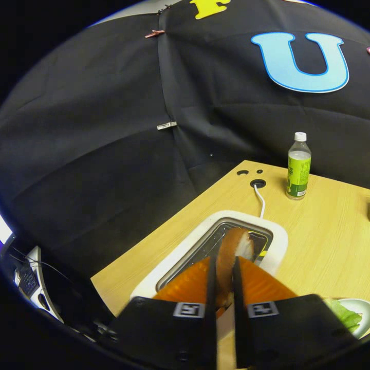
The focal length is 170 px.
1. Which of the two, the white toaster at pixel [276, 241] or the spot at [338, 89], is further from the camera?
the spot at [338, 89]
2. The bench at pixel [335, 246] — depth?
around 0.226 m
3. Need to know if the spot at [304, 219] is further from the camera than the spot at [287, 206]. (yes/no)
no
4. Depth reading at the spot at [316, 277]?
around 0.194 m
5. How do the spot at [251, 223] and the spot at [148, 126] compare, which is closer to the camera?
the spot at [251, 223]
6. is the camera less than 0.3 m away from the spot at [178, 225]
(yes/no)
no
